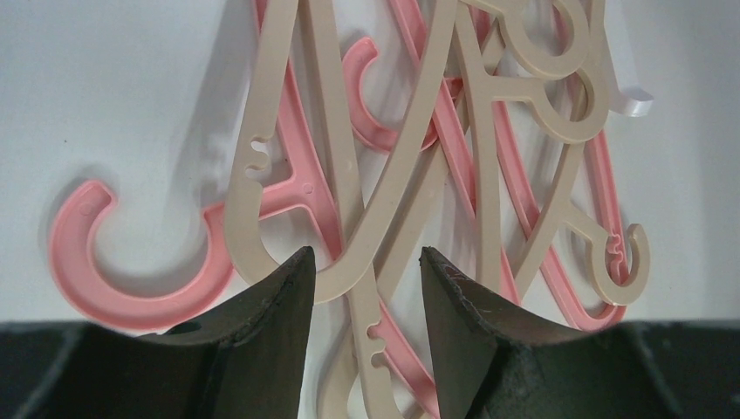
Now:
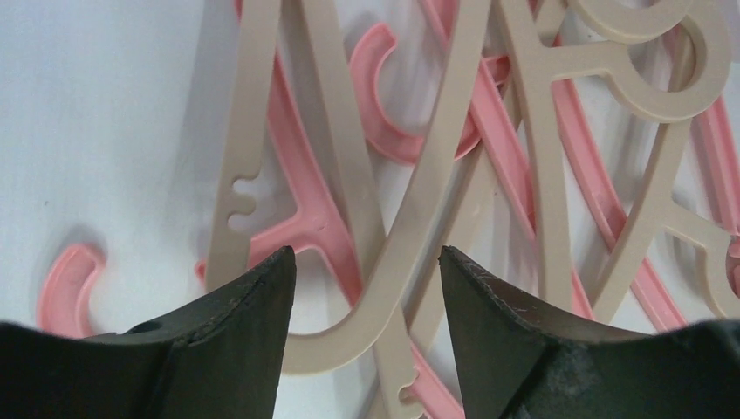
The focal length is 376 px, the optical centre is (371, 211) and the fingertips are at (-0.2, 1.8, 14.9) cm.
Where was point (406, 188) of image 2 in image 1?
[382, 171]
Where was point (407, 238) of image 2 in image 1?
[381, 212]
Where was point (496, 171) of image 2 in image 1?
[448, 163]
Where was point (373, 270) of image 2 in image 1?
[352, 234]
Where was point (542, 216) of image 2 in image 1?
[481, 204]
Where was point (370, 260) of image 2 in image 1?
[350, 225]
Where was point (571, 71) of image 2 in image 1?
[505, 95]
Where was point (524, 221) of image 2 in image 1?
[467, 205]
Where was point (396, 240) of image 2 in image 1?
[372, 212]
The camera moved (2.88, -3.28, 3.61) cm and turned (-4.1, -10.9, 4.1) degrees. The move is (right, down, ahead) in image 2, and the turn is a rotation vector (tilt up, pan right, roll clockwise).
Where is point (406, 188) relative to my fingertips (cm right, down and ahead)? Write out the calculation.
Same point in image 1: (382, 171)
Lens distortion: small
Without the rotation = (382, 171) rotated by (4.1, 10.9, -4.1) degrees = (451, 139)
Disparity in y = 139 - 188 = -49 px
Pixels from centre = 139 - 211 = -72 px
Depth = (focal length * move down - pixels from centre * move ahead) / disparity = (376 * (-3.28) - (-72) * 3.61) / (-49) = (-1233.28 - (-259.92)) / (-49) = -973.36 / (-49) = 19.9 cm
Right of the camera = (x - centre x) * depth / focal length = (406 - 371) * 19.9 / 376 = 1.9 cm
Down from the camera = (y - centre y) * depth / focal length = (188 - 211) * 19.9 / 376 = -1.2 cm
Offset = (right, down, depth) - fingertips = (1.9, -1.2, 19.9) - (-0.2, 1.8, 14.9) = (2.1, -3.0, 5.0) cm
If I closed now, would that point be between the fingertips? no
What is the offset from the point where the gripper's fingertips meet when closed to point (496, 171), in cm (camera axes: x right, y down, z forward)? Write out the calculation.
Same point in image 1: (448, 163)
Lens distortion: small
Without the rotation = (448, 163) rotated by (4.1, 10.9, -4.1) degrees = (523, 123)
Disparity in y = 123 - 171 = -48 px
Pixels from centre = 123 - 211 = -88 px
Depth = (focal length * move down - pixels from centre * move ahead) / disparity = (376 * (-3.28) - (-88) * 3.61) / (-48) = (-1233.28 - (-317.68)) / (-48) = -915.6 / (-48) = 19.1 cm
Right of the camera = (x - centre x) * depth / focal length = (496 - 371) * 19.1 / 376 = 6.3 cm
Down from the camera = (y - centre y) * depth / focal length = (171 - 211) * 19.1 / 376 = -2.0 cm
Offset = (right, down, depth) - fingertips = (6.3, -2.0, 19.1) - (-0.2, 1.8, 14.9) = (6.5, -3.8, 4.2) cm
If I closed now, would that point be between the fingertips? no
